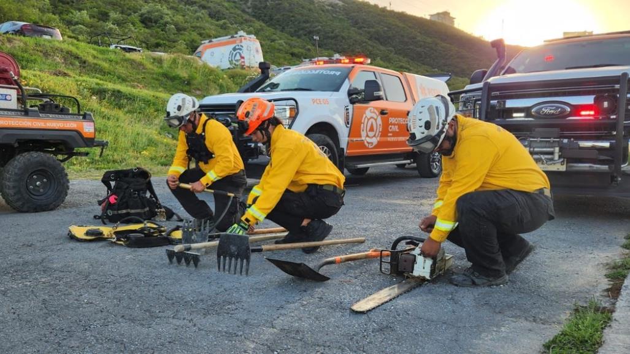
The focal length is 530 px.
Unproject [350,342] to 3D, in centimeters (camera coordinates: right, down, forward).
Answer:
(19, 90, 288)

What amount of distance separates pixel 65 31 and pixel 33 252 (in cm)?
2939

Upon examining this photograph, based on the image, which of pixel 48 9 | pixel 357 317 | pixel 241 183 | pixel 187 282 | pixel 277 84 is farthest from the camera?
pixel 48 9

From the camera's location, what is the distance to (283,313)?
10.8 ft

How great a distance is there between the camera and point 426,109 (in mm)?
3588

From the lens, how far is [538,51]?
24.7ft

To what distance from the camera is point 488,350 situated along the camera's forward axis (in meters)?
2.79

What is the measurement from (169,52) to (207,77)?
7.86 meters

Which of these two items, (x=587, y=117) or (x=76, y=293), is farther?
(x=587, y=117)

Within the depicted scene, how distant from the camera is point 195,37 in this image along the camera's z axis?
4022 centimetres

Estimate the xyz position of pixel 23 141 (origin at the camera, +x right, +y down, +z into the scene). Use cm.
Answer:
(-373, -46, 673)

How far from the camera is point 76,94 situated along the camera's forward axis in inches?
631

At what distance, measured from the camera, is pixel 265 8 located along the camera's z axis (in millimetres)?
62531

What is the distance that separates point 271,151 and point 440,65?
6004 cm

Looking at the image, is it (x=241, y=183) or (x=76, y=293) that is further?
(x=241, y=183)

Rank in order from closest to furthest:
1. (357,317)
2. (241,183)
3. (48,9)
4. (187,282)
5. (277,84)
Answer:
(357,317) < (187,282) < (241,183) < (277,84) < (48,9)

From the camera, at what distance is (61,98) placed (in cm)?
1516

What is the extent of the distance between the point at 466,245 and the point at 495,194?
0.42 m

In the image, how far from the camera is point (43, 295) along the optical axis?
3535 mm

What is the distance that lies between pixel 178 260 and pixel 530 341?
2661 millimetres

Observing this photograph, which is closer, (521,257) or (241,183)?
(521,257)

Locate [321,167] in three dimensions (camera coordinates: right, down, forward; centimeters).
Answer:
(6, -8, 478)

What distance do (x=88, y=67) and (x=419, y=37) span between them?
2128 inches
